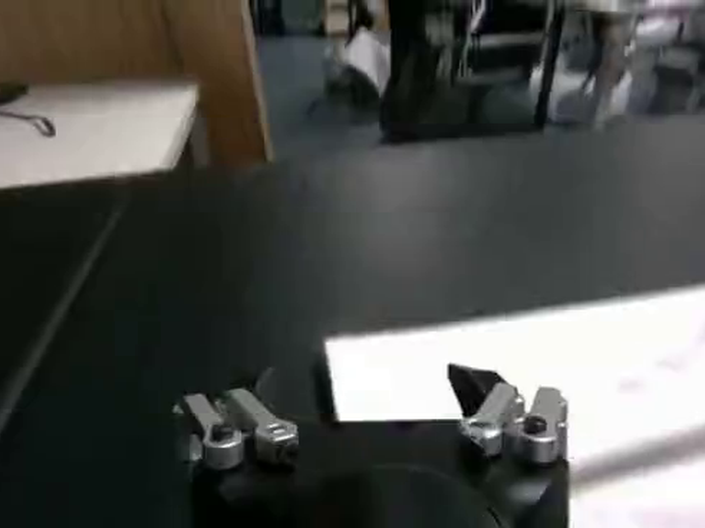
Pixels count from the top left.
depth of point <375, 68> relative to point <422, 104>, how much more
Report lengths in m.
about 1.76 meters
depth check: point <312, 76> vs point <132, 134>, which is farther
point <312, 76>
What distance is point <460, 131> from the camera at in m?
about 1.62 meters
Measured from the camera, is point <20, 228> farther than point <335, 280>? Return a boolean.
true
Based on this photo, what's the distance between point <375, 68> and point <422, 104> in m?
about 1.95 meters
